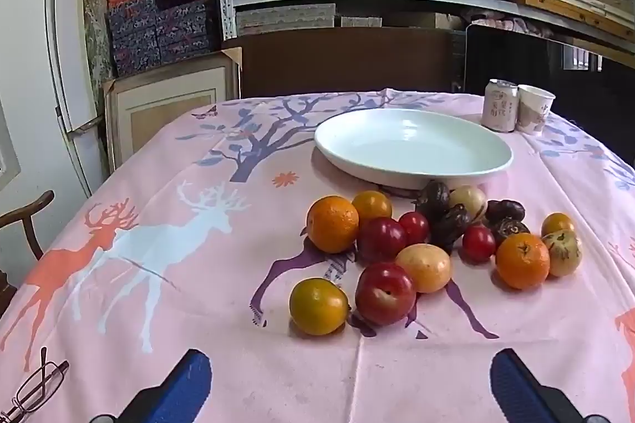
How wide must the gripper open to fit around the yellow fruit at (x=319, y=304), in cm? roughly 3.7 cm
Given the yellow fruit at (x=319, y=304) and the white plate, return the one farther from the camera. the white plate
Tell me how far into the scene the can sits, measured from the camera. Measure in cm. roughly 50.5 cm
